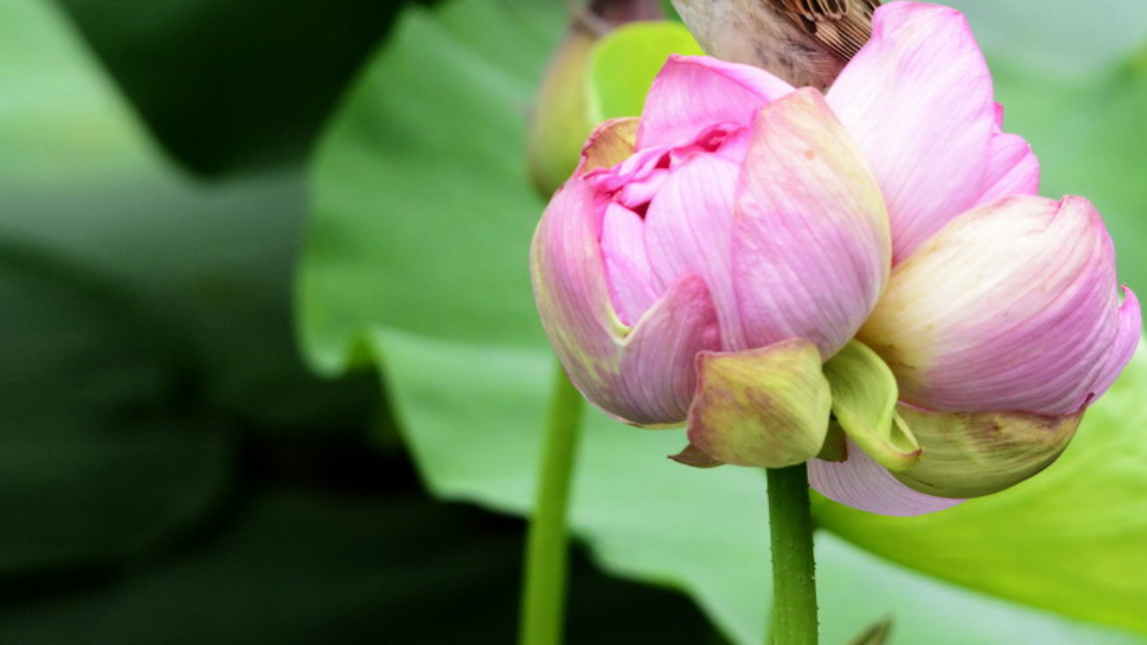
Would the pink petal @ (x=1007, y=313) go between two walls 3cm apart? no
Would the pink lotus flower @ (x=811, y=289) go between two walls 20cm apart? yes
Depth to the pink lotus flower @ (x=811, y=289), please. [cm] 66.4
